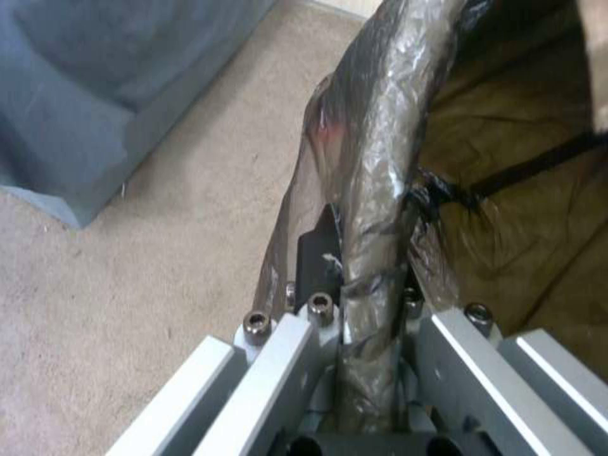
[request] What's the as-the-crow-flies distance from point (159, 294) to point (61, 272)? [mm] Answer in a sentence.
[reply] Point (159, 294) and point (61, 272) sit about 155 mm from each other.
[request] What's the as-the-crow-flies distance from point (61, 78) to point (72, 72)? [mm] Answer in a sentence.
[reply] Point (61, 78) and point (72, 72) sit about 20 mm from each other.
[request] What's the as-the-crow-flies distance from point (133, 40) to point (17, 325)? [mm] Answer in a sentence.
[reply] Point (133, 40) and point (17, 325) sit about 342 mm from each other.
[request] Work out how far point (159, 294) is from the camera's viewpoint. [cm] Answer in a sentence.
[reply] The z-distance from the camera to point (159, 294) is 47.5 cm.
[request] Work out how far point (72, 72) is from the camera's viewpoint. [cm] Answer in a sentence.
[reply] The distance from the camera to point (72, 72) is 35.6 cm.
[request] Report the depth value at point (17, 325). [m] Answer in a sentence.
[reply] Point (17, 325) lies at roughly 0.432 m from the camera.
